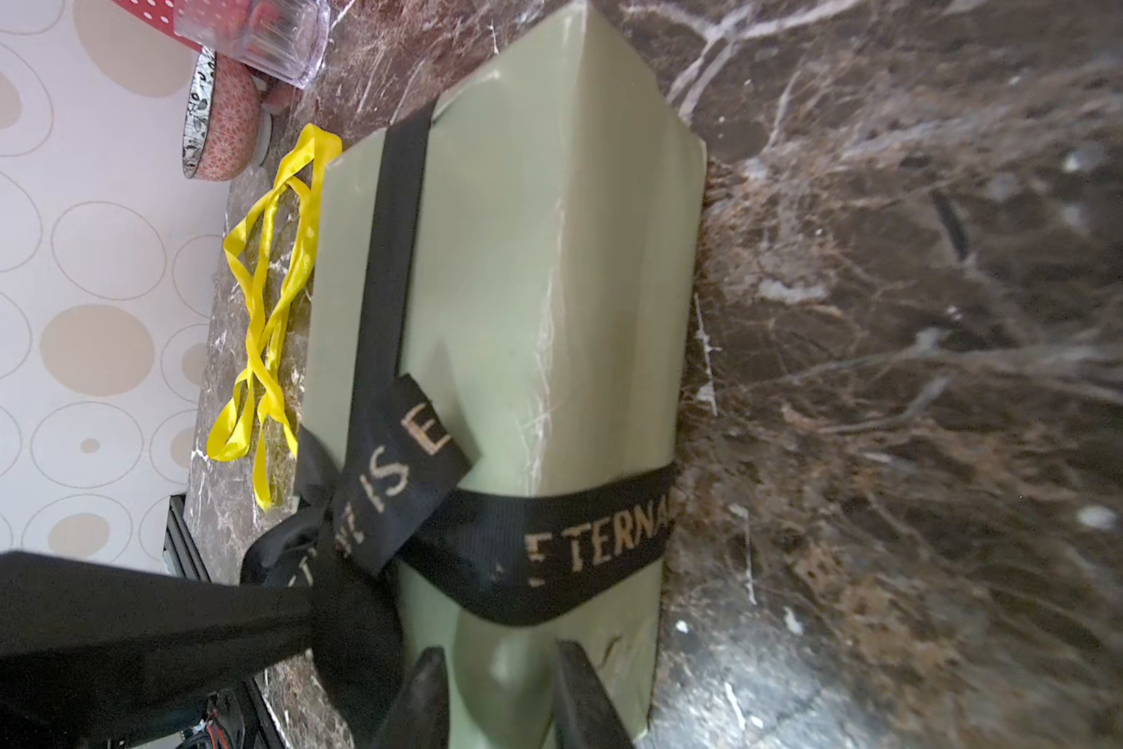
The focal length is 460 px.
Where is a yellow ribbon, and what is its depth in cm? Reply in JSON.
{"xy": [318, 146], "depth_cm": 31.9}
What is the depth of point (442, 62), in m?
0.24
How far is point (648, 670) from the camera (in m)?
0.13
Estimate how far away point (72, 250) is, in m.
0.52
